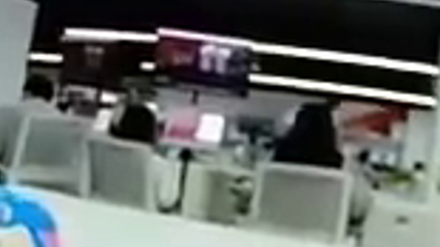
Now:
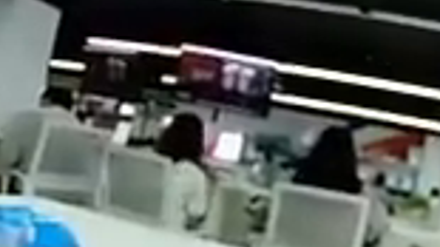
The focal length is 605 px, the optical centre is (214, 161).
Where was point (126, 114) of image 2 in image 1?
[107, 103]
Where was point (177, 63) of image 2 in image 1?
[155, 49]
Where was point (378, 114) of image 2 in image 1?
[359, 90]
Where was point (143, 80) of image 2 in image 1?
[122, 68]
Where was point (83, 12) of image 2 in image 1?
[59, 4]
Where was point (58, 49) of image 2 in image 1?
[36, 42]
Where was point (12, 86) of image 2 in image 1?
out of view
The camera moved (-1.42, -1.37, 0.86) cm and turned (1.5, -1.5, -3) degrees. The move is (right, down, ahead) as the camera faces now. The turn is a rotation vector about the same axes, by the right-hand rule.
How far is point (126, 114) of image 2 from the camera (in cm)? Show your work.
In image 1: (107, 103)
Lens distortion: small
Corrected for the turn = (107, 103) rotated by (-1.5, 1.5, 3) degrees = (126, 114)
Parallax in x = 126 − 126 = 0 px, too small to triangulate
Depth by eye ≈ 551.3 cm
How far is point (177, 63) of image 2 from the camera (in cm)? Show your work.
In image 1: (155, 49)
Lens distortion: small
Corrected for the turn = (155, 49) rotated by (-1.5, 1.5, 3) degrees = (177, 63)
Parallax in x = 177 − 177 = 0 px, too small to triangulate
Depth by eye ≈ 559.9 cm
